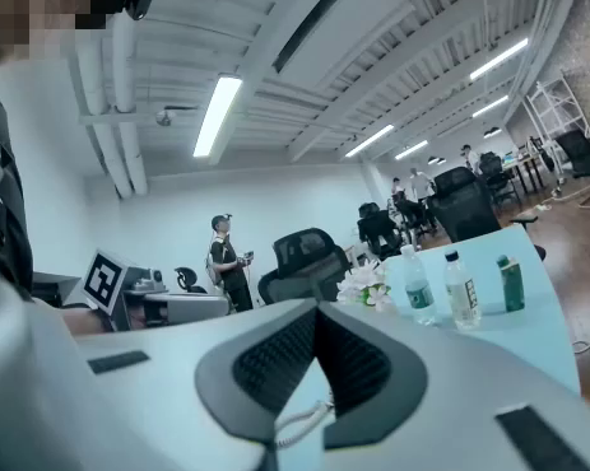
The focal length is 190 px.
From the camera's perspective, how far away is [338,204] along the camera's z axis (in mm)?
4285

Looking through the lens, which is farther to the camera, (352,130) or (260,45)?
(352,130)

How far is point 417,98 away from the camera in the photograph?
9.599ft

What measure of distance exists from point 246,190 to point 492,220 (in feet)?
11.47

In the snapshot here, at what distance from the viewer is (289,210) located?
3755mm

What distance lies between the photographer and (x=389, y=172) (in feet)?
14.78

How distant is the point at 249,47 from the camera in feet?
4.56

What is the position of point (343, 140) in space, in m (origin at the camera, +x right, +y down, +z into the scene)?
(1.209, -2.404, 4.387)

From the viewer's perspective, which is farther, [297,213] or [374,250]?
[297,213]

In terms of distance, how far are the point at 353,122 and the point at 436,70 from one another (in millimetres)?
2078

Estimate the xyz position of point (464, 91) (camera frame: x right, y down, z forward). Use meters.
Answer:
(4.038, -3.351, 2.724)

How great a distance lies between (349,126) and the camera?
3.76 m

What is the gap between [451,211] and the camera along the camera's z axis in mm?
1155

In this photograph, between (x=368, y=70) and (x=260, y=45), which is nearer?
(x=260, y=45)

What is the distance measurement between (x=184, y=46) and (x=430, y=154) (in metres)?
5.61

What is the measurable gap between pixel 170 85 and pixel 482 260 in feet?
10.17

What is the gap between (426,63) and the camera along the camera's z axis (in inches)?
79.06

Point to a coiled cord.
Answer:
(302, 421)
